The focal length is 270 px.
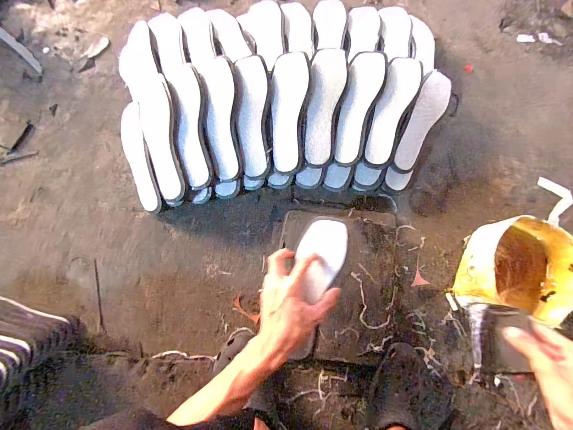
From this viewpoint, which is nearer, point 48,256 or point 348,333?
point 348,333

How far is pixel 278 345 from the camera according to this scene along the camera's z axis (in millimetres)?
401

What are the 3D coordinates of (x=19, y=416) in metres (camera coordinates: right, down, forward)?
(-0.439, 0.332, 0.447)

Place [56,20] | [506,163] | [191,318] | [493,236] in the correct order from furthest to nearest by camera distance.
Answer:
[56,20] → [506,163] → [191,318] → [493,236]

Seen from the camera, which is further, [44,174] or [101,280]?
[44,174]

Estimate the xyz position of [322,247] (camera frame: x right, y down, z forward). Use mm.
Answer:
(65, 59, 492)

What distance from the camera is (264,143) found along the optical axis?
57.1 centimetres

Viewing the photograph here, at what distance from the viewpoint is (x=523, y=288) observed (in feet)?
1.641

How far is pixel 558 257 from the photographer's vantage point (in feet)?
1.646

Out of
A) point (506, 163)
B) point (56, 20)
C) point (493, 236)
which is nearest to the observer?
point (493, 236)

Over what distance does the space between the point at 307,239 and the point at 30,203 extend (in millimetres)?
694

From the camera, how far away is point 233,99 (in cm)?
56.2

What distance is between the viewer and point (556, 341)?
0.362 m

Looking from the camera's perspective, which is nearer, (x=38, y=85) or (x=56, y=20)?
(x=38, y=85)

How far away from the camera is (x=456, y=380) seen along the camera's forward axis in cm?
53.9

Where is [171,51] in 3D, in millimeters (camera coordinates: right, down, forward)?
(-260, -371, 615)

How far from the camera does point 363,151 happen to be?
577mm

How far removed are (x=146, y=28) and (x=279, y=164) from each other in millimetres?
481

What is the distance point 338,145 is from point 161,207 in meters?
0.408

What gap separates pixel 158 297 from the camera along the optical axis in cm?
59.0

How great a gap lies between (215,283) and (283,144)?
33.2cm

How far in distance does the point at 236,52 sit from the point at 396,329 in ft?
2.279

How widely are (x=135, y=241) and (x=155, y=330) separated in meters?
0.199
